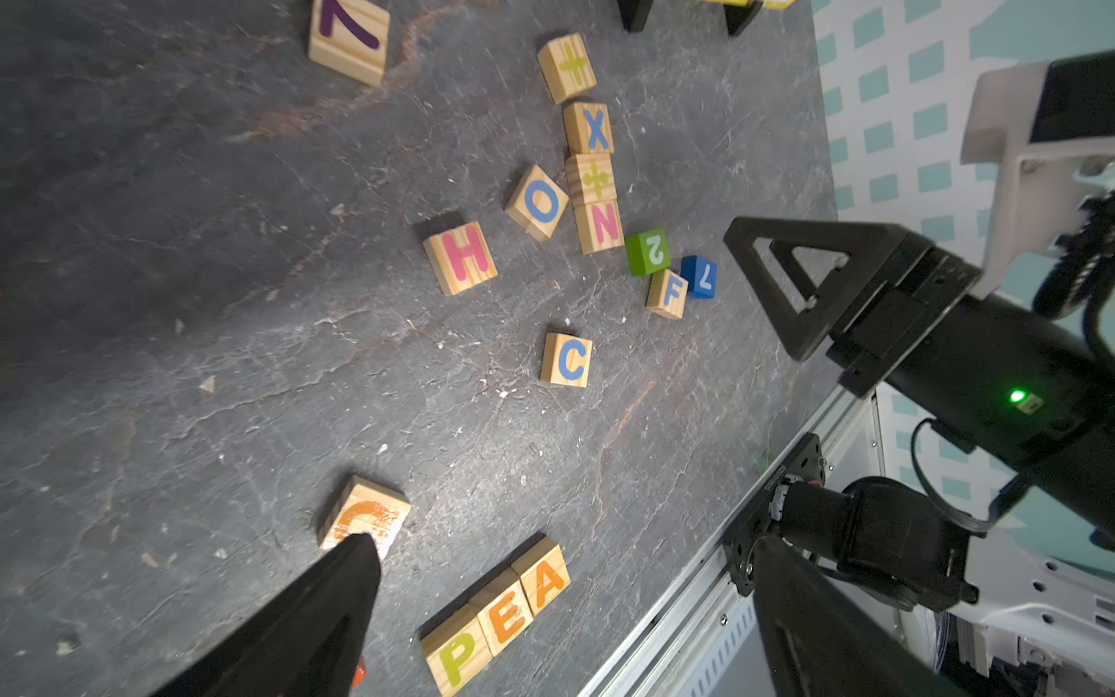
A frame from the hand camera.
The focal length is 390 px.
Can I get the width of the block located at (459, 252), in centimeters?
I'd estimate 3.1 cm.

